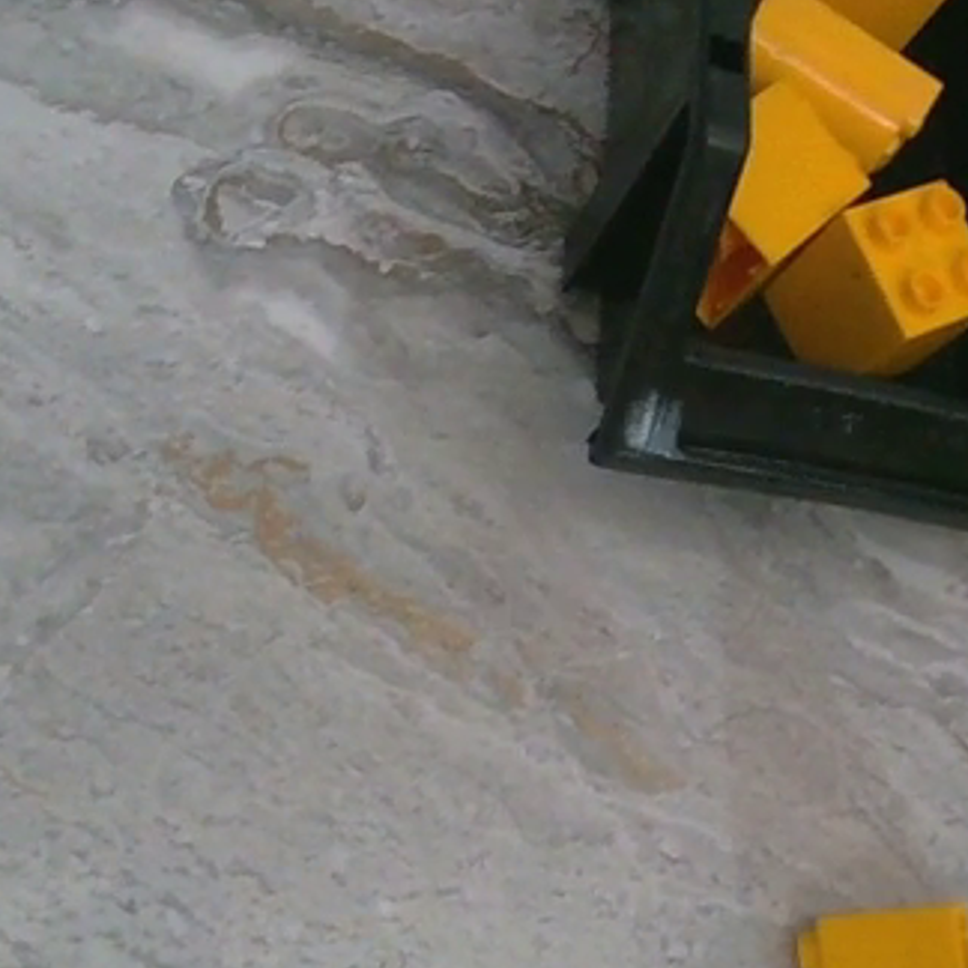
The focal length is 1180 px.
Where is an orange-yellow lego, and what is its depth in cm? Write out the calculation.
Position in the image: (894, 279)
Endpoints: (845, 212), (919, 359)
Size in the image = √((919 − 845)² + (359 − 212)²) = 165 px
Actual size ≈ 3.6 cm
Distance = focal length × actual size ÷ size in the image = 1180 × 3.6 ÷ 165 = 25.7 cm
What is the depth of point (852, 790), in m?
0.271
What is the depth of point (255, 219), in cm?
24.6
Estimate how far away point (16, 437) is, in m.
0.219
